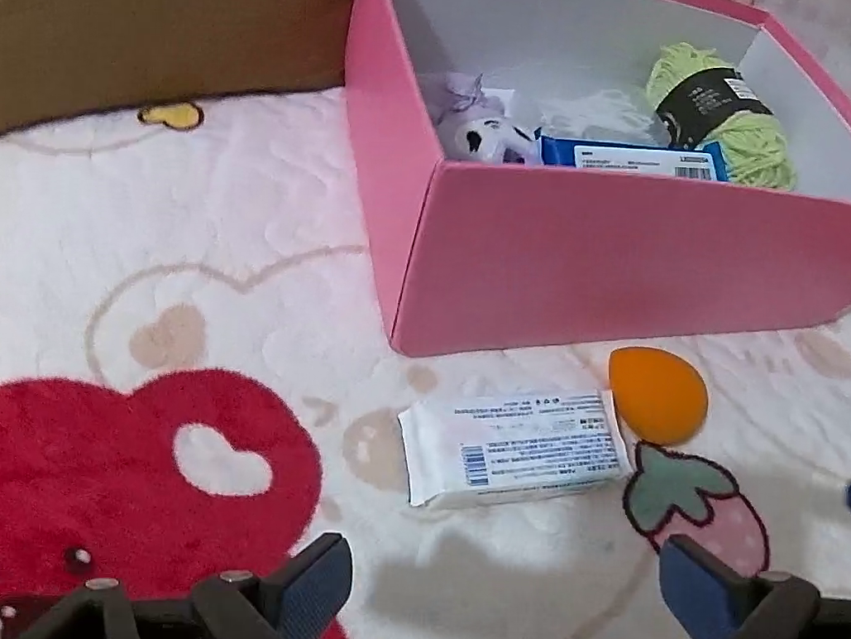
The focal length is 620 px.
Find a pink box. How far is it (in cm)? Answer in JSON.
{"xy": [487, 257], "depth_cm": 21.1}
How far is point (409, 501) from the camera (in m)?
0.232
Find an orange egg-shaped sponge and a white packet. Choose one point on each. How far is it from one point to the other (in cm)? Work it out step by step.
Orange egg-shaped sponge: at (662, 399), depth ≈ 25.3 cm
White packet: at (515, 447), depth ≈ 23.7 cm
Difference in the image plane ≈ 6.5 cm
Depth difference = 25.3 − 23.7 = 1.6 cm
Straight-line distance = √(difference in the image plane² + depth difference²) = √(6.5² + 1.6²) = 6.7 cm
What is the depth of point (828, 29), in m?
0.370
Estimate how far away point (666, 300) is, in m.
0.271
